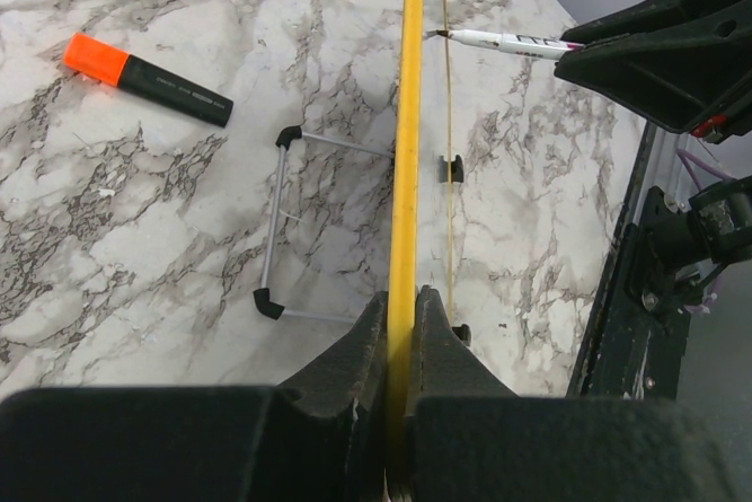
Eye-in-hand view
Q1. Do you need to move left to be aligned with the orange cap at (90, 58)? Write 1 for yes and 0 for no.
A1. 1

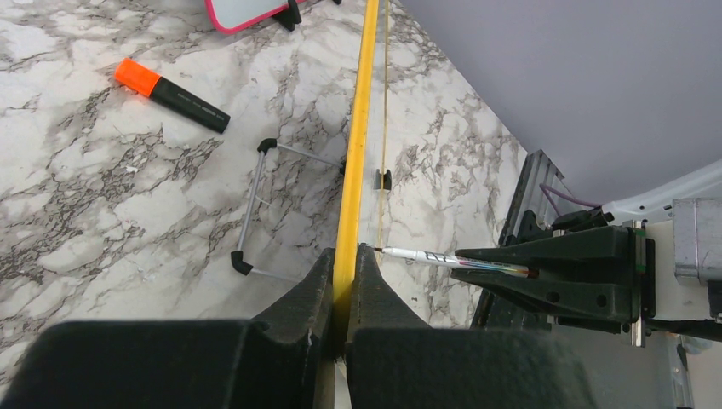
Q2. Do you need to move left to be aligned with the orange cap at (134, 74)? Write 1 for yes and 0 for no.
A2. 1

